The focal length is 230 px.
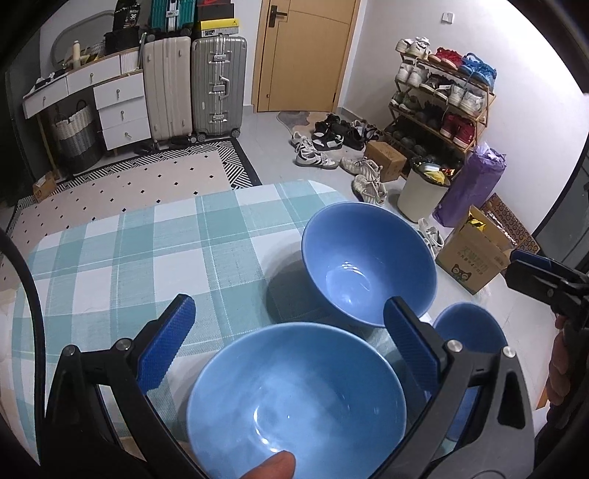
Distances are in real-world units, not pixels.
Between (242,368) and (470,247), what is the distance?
4.539ft

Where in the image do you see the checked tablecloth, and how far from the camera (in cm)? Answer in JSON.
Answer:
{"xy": [154, 254], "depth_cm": 36.2}

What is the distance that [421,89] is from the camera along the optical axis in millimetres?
1278

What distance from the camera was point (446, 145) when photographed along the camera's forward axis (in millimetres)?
1411

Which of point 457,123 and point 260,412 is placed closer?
point 260,412

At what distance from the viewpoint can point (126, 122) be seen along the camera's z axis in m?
1.330

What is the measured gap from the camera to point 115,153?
4.916 ft

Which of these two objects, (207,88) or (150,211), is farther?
(207,88)

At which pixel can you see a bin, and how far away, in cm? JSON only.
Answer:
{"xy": [423, 192], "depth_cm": 125.3}

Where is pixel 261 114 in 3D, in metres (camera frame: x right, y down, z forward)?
(-0.322, -1.416, 2.509)

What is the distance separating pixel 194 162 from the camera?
5.155ft

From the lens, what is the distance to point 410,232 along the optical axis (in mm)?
325

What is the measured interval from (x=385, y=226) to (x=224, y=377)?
0.321 metres

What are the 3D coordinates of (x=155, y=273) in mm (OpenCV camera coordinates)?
(-227, 77, 336)

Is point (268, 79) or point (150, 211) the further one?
point (268, 79)

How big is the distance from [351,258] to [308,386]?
224 millimetres

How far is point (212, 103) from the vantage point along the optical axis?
61.50 inches

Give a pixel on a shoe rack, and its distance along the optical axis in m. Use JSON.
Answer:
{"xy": [441, 100], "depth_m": 1.157}

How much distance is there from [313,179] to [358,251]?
125.2cm

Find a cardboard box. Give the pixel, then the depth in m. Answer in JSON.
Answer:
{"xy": [475, 258], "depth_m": 0.992}

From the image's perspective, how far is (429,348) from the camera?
0.064m
